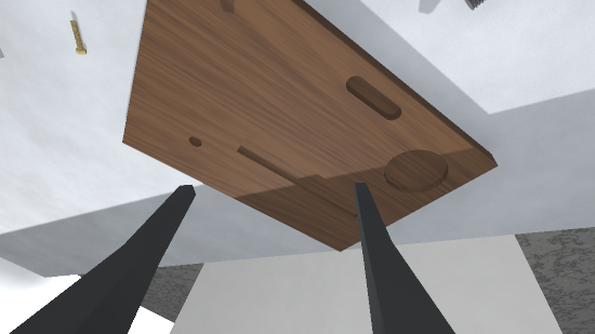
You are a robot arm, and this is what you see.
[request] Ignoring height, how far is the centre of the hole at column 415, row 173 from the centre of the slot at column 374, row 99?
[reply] 0.066 meters
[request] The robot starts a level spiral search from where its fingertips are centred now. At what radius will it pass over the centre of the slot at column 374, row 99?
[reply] 0.058 meters
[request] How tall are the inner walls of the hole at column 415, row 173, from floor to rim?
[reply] 0.005 meters
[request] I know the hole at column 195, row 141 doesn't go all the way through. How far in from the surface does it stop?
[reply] 0.004 meters
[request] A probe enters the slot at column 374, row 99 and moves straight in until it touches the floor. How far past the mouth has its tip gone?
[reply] 0.007 meters
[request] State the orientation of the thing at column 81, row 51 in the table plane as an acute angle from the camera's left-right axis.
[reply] 73°
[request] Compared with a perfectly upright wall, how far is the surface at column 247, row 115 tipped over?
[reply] 90°
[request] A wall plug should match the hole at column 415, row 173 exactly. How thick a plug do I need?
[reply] 0.043 meters
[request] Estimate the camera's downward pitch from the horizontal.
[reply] 44°
